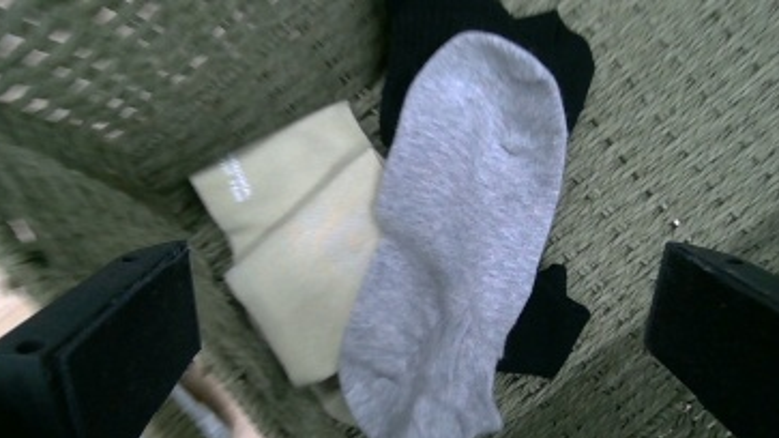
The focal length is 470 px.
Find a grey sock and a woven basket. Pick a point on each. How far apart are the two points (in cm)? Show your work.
Grey sock: pixel (471, 183), depth: about 18.0 cm
Woven basket: pixel (104, 93), depth: about 17.1 cm
Difference in the image plane: about 14.1 cm
Depth difference = 18.0 - 17.1 = 0.9 cm
Total distance = sqrt(difference in the image plane^2 + depth difference^2) = sqrt(14.1^2 + 0.9^2) = 14.1 cm
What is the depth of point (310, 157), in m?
0.205
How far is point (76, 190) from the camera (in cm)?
15.2
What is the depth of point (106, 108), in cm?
17.8
